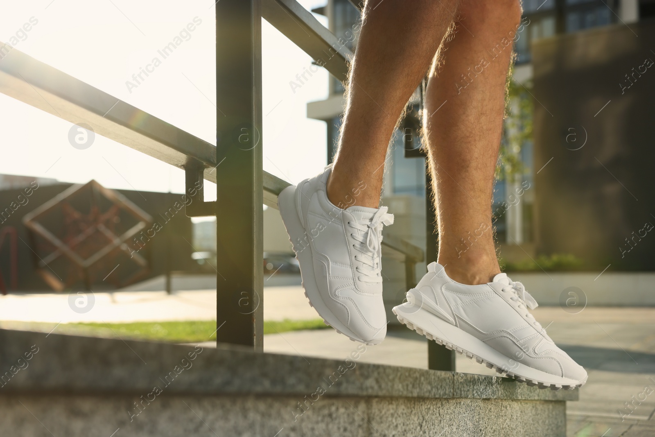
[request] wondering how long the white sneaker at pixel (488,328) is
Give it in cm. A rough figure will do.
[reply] 27 centimetres
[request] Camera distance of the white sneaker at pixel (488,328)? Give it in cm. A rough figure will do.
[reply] 105 centimetres
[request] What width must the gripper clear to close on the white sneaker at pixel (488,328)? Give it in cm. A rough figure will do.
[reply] 12 centimetres
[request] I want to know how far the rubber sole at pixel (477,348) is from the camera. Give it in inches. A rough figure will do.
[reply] 41 inches
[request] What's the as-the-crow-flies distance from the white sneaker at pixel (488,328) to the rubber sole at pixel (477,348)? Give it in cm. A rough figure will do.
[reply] 3 centimetres
